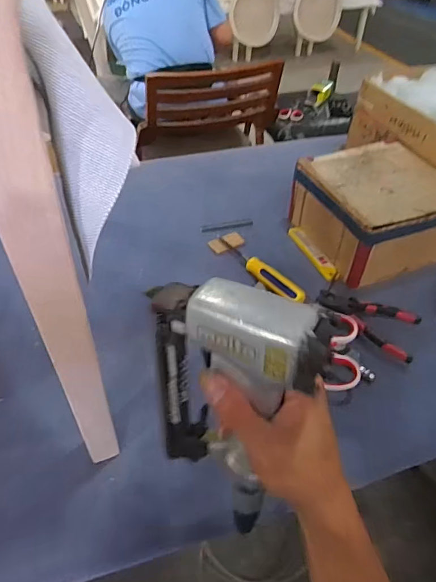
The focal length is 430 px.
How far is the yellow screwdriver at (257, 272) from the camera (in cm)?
72.3
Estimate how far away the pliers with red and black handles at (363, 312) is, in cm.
63.6
